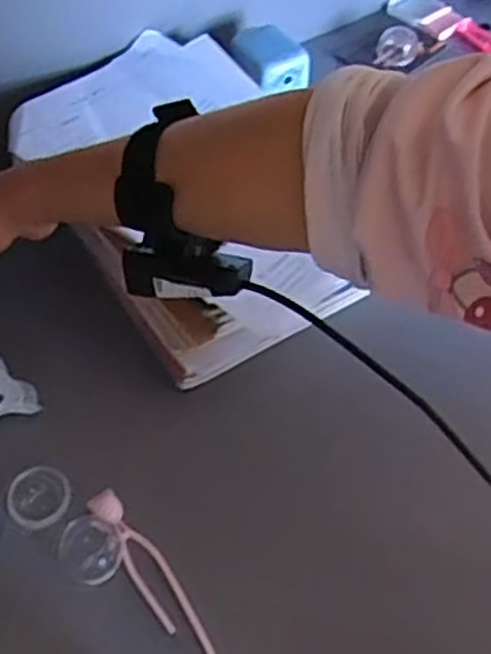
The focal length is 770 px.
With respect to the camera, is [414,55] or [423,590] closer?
[423,590]

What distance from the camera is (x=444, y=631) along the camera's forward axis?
52.8 cm

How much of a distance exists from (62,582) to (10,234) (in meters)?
0.226

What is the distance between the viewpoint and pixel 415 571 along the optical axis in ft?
1.843

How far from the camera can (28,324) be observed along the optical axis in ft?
1.948

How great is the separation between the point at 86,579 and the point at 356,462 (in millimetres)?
211

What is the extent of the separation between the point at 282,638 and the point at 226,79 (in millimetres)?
465

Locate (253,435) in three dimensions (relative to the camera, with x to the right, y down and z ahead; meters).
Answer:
(0.005, 0.081, 0.599)

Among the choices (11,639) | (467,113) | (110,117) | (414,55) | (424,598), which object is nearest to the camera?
(467,113)

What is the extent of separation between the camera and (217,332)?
573mm

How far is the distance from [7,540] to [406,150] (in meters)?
0.368

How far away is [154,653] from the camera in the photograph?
488 mm

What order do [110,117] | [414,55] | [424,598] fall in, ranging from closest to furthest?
[424,598]
[110,117]
[414,55]

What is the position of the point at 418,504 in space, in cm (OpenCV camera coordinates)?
(12.2, 12.6, 57.7)

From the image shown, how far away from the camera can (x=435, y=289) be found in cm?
30.5

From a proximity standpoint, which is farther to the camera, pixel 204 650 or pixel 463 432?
pixel 463 432

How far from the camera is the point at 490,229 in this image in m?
0.292

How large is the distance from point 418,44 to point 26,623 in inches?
27.60

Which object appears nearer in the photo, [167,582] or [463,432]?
[167,582]

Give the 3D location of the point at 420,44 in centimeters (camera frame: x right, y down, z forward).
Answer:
(19.5, -31.6, 85.4)

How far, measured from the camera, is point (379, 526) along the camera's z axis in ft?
1.901

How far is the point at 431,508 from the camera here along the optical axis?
0.576 metres
